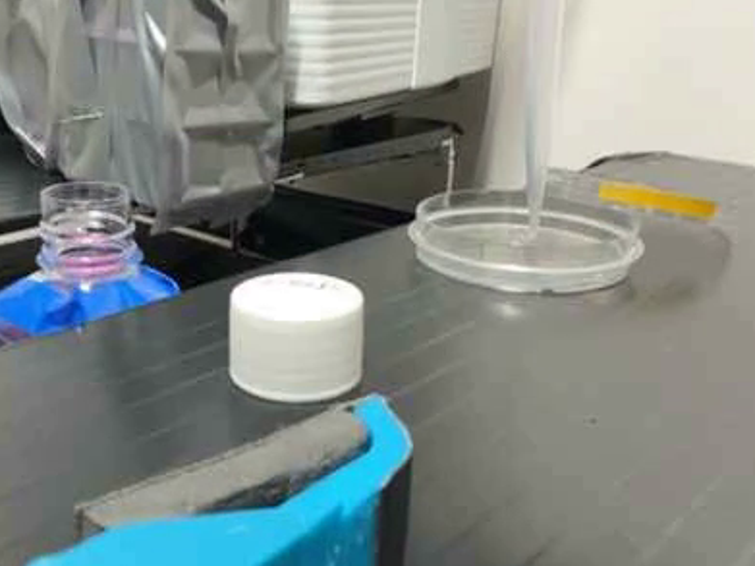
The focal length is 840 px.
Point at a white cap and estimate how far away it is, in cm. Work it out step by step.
Pixel: (296, 321)
Opposite edges: (230, 337), (362, 337)
Size in the image = 362 − 230 = 132 px
Actual size ≈ 3.7 cm
Distance from the camera = focal length × actual size / size in the image = 840 × 3.7 / 132 = 23.5 cm
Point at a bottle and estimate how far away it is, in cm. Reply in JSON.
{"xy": [93, 277], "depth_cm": 31.4}
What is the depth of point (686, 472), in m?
0.204
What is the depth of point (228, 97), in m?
0.434
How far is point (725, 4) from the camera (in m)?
0.628
